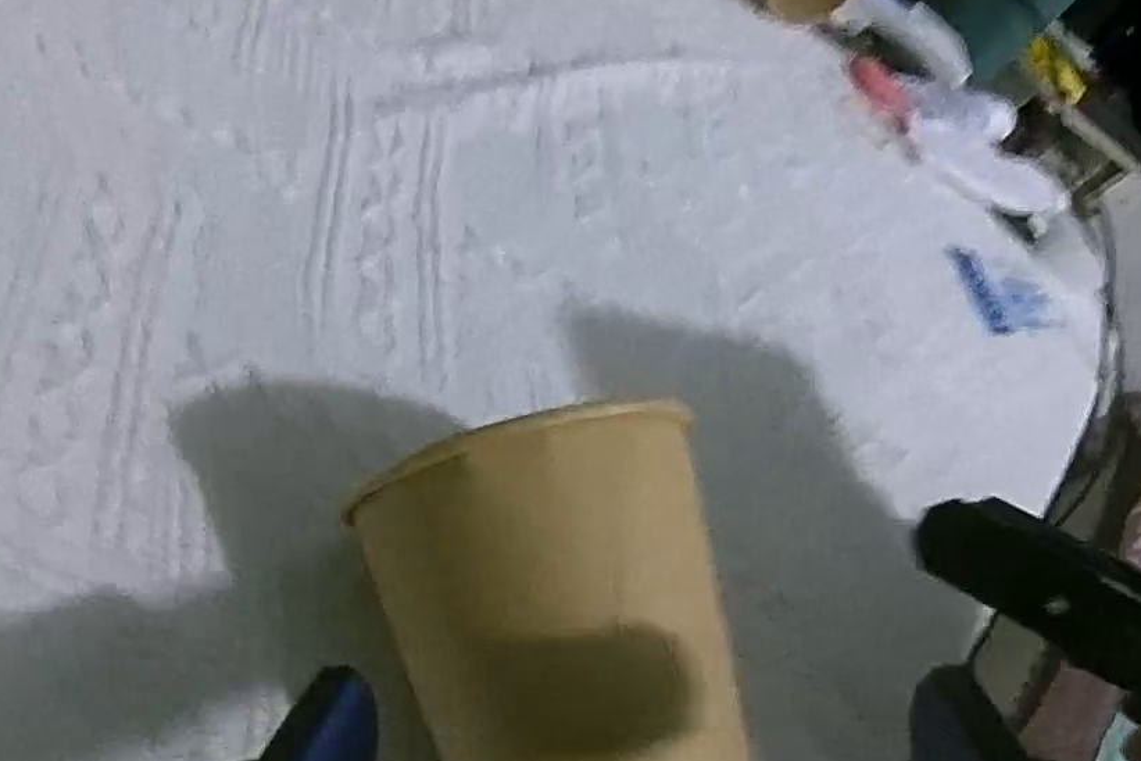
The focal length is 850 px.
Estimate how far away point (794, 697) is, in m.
0.232
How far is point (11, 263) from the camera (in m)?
0.152
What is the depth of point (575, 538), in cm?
13.4
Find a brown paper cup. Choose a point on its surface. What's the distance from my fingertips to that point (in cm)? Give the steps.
Where the fingertips would meet: pixel (638, 673), depth ≈ 13.1 cm
Brown paper cup: pixel (537, 560), depth ≈ 13.2 cm
Forward = object depth - fingertip depth = 13.2 - 13.1 = 0.1 cm
Right of the fingertips ≈ -1.6 cm
Down from the fingertips ≈ -1.8 cm
Total distance = sqrt(forward^2 + right^2 + down^2) = sqrt(0.1^2 + (-1.6)^2 + (-1.8)^2) = 2.4 cm
